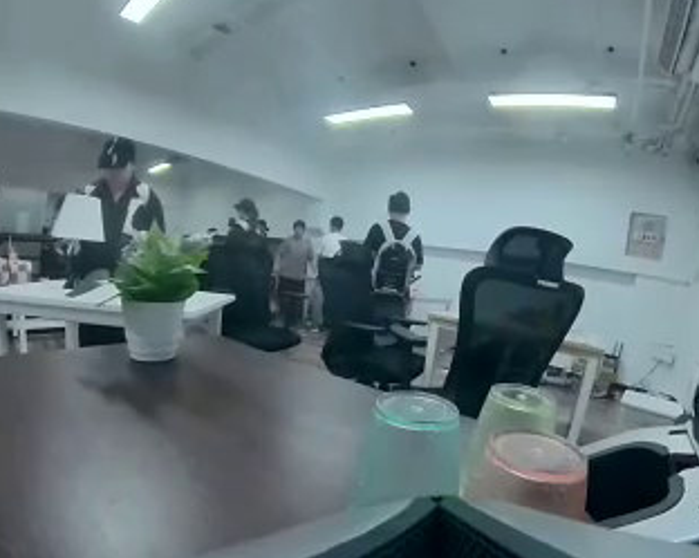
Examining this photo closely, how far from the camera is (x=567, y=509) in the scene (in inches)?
4.58

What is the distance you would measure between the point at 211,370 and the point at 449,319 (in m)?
1.66

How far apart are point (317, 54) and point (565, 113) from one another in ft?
10.17

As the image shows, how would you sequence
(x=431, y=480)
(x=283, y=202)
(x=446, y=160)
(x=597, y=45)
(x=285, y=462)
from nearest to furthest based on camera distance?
(x=431, y=480) → (x=285, y=462) → (x=597, y=45) → (x=446, y=160) → (x=283, y=202)

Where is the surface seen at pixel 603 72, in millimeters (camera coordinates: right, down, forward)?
(2479, -2305, 2720)

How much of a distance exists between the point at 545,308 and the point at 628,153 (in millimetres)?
4078

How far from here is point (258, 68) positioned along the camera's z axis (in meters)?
4.30

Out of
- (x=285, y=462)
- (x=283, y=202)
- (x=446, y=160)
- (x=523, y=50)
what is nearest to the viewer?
(x=285, y=462)

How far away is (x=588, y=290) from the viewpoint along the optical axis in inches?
140.99

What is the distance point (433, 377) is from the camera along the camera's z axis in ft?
6.92

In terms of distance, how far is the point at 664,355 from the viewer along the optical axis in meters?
2.93

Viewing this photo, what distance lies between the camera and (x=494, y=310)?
3.220ft

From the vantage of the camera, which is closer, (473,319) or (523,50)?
(473,319)

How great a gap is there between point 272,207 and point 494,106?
369.3 centimetres

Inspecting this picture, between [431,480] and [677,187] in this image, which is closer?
[431,480]

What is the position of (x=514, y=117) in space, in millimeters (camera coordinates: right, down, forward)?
(2073, -2235, 4048)

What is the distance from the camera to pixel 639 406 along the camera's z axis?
4.910 feet

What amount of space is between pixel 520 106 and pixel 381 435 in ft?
15.64

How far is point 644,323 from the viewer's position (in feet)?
10.30

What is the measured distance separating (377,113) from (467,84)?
115.6 cm

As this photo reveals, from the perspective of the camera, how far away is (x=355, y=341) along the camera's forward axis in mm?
1870

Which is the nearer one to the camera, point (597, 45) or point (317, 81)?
point (597, 45)

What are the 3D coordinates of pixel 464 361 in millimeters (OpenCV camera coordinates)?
(369, 265, 1025)
